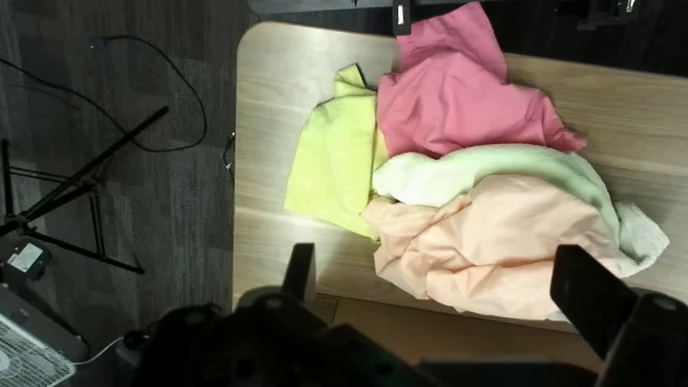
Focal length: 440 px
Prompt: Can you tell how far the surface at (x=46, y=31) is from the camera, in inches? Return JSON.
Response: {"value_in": 58.2}

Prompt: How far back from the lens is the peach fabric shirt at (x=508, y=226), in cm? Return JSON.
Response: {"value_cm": 53.7}

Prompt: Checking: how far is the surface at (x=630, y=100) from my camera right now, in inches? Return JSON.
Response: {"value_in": 21.6}

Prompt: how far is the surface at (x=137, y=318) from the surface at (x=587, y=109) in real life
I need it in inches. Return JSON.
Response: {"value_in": 73.2}

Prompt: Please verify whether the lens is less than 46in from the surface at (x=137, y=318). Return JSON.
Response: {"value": false}

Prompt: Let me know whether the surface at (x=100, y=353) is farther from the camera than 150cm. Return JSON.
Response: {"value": true}

